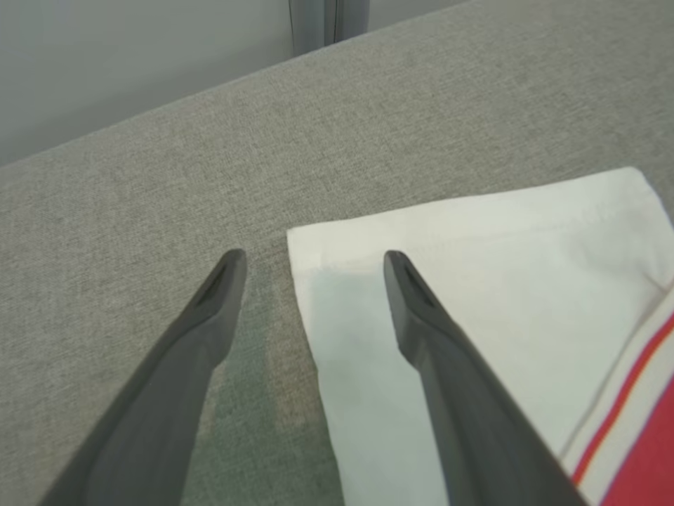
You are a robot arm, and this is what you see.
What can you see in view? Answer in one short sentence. I see a white and red piece of cloth on a grey textured surface, with my two gripper fingers in front.
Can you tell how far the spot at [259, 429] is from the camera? 113 millimetres
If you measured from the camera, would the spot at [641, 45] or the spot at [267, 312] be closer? The spot at [267, 312]
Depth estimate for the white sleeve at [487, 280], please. 128 millimetres
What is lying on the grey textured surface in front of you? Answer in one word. Cloth
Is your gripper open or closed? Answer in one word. Open
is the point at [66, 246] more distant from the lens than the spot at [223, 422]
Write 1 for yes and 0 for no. 1
